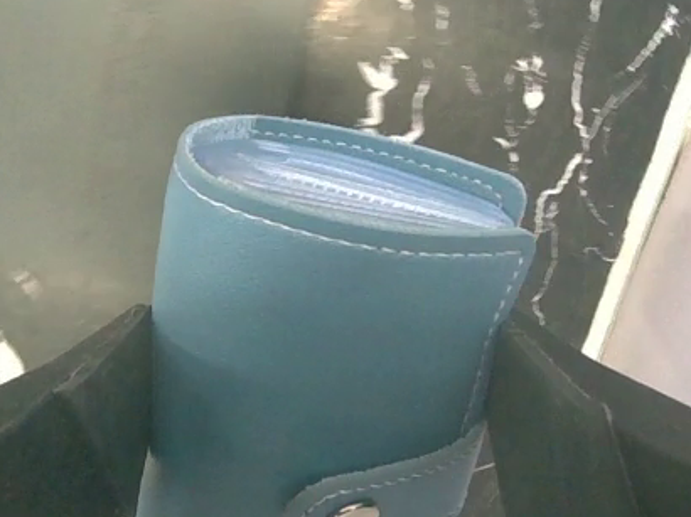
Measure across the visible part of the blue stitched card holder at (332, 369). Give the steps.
Real span ~ 6.0 cm
Edges: (152, 361), (482, 410)
Apparent span = sqrt((482 - 152)**2 + (410 - 361)**2) = 334 px
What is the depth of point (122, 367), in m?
0.114
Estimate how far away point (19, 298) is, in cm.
26.2
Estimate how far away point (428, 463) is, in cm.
13.0
